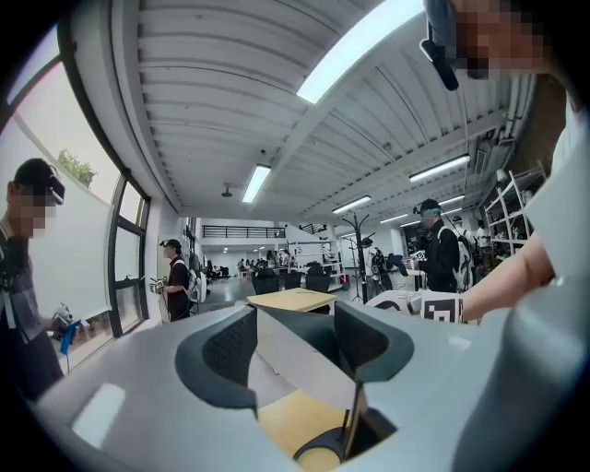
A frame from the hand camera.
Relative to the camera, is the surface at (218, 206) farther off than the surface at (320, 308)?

yes

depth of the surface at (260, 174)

approx. 1.87 m

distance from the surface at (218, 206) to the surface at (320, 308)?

approx. 3.56 m

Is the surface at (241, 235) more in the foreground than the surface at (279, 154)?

no

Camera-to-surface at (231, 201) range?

approx. 3.41 m

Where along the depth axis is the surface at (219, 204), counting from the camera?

approx. 3.47 m

